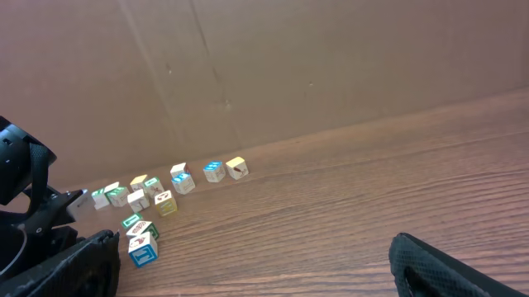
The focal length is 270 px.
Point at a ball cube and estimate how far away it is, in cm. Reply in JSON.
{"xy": [213, 169], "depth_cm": 52.7}
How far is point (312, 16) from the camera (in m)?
0.518
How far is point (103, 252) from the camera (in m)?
0.086
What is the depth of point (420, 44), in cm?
52.1
